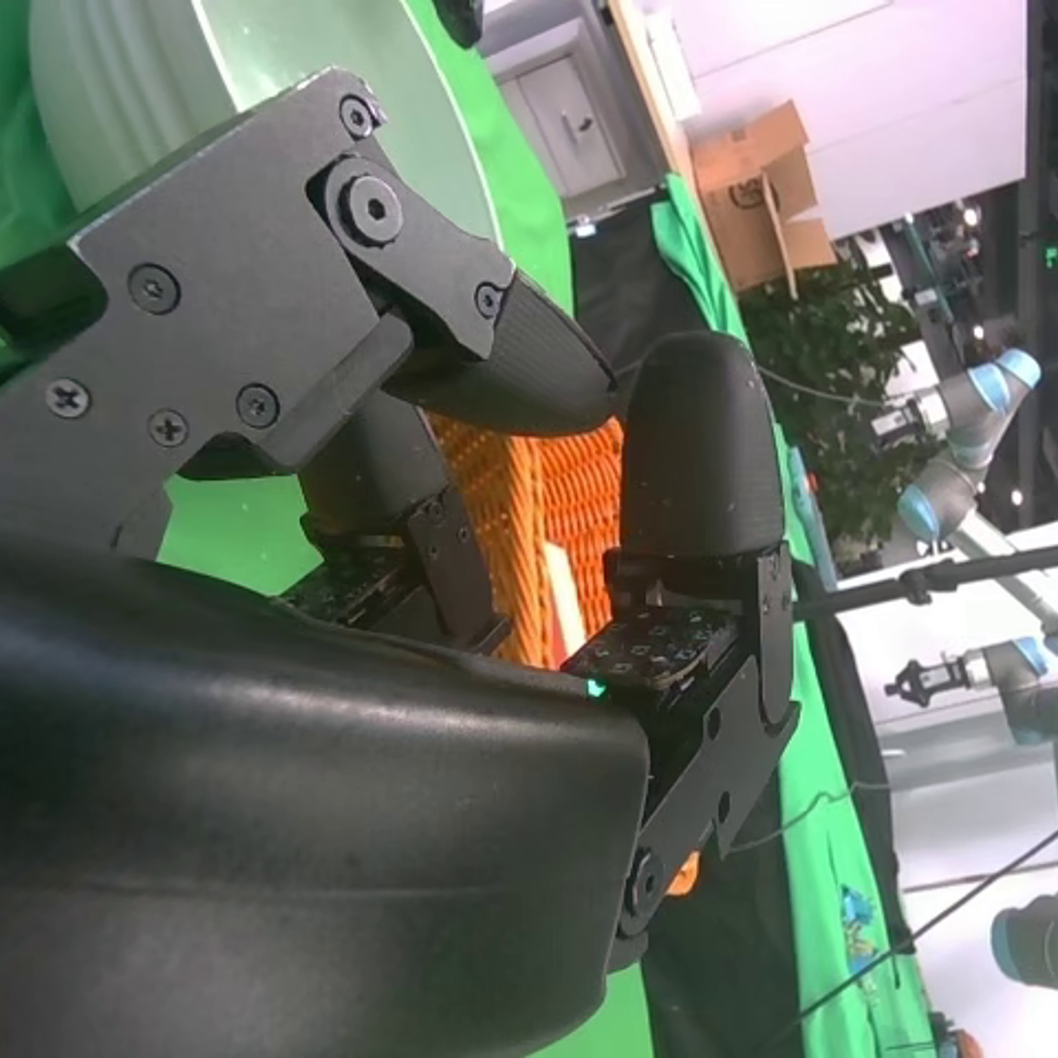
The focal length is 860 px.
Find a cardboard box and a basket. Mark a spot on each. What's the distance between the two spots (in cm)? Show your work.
Cardboard box: pixel (752, 170), depth ≈ 252.4 cm
Basket: pixel (532, 490), depth ≈ 36.5 cm
Gap across the image ≈ 108.6 cm
Depth gap = 252.4 − 36.5 = 215.9 cm
Distance = √(gap across the image² + depth gap²) = √(108.6² + 215.9²) = 241.7 cm
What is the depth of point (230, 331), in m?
0.09
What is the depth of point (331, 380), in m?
0.10
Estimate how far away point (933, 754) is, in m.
1.74
